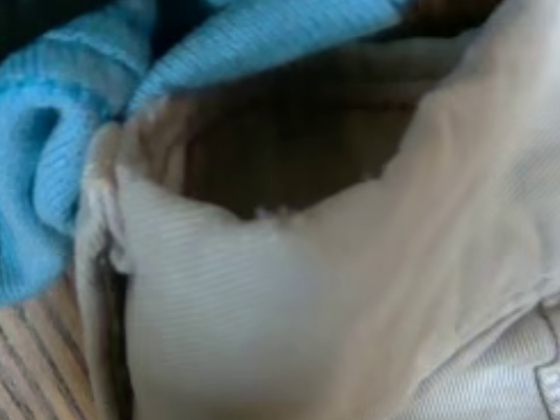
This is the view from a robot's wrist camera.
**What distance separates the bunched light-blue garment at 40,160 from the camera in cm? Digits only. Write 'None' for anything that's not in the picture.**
7.3

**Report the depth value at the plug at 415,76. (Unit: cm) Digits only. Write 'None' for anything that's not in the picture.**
None

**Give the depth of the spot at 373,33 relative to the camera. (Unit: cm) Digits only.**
8.7

